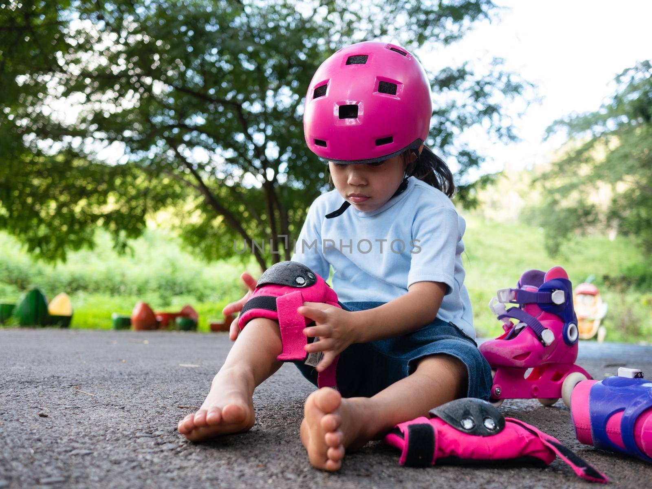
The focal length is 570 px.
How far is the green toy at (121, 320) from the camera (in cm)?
751.6
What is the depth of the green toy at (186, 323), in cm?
779.7
